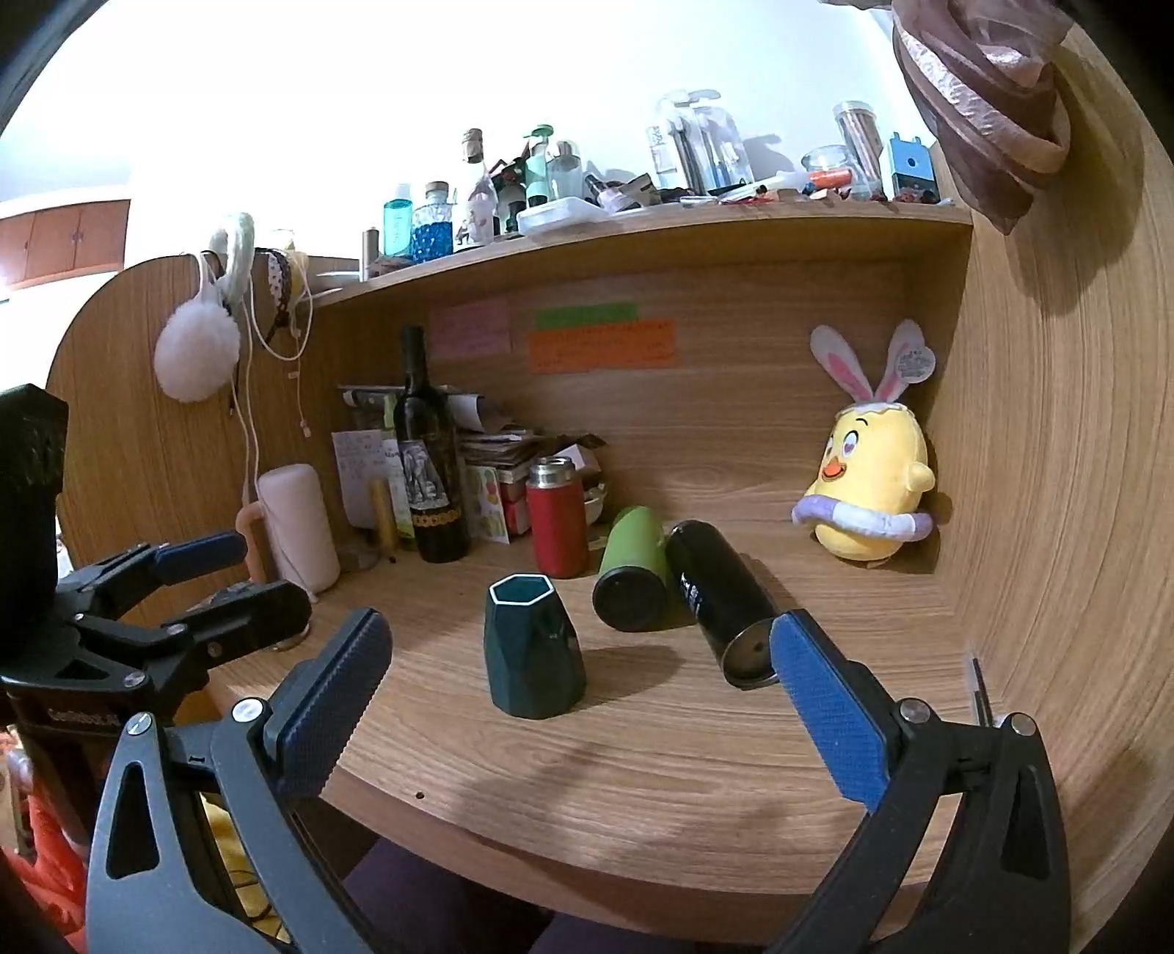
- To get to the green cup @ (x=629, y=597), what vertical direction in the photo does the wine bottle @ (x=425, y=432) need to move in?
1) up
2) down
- 2)
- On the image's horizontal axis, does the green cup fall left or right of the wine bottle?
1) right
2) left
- 1)
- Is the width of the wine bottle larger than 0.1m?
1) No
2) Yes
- 1)
